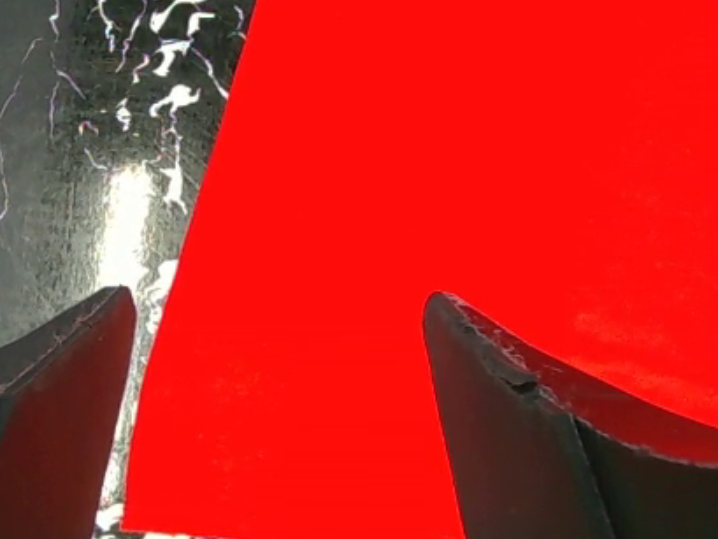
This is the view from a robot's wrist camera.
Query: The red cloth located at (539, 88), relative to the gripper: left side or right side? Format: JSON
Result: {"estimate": "right"}
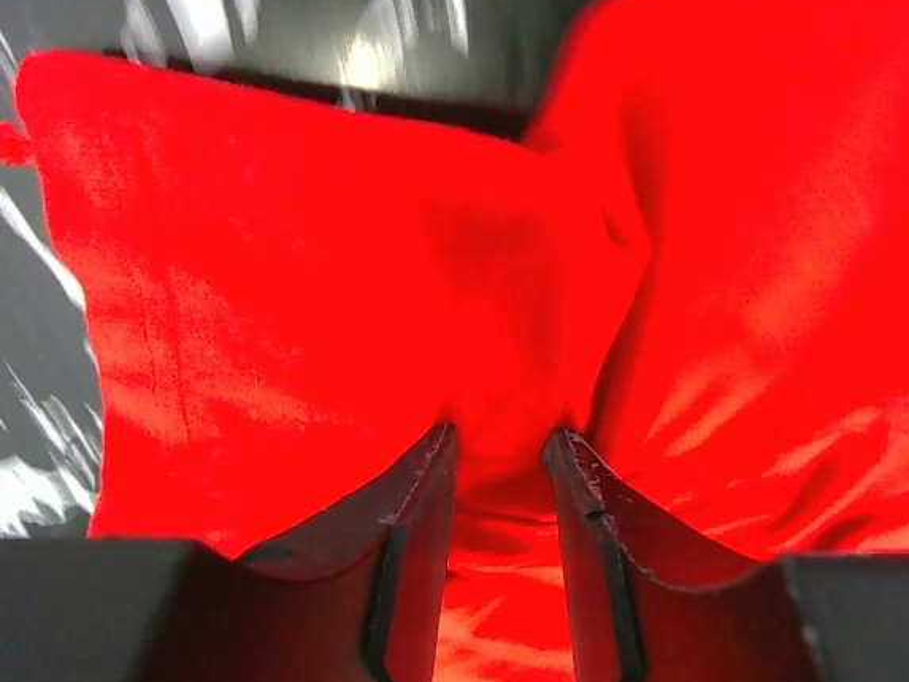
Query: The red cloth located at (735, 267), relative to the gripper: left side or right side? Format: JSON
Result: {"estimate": "right"}
